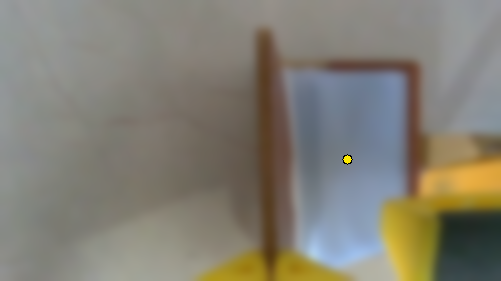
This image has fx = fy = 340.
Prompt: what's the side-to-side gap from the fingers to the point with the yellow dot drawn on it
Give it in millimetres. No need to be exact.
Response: 39mm right, approximately.

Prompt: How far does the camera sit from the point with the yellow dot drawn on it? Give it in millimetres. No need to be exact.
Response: 169mm, roughly.

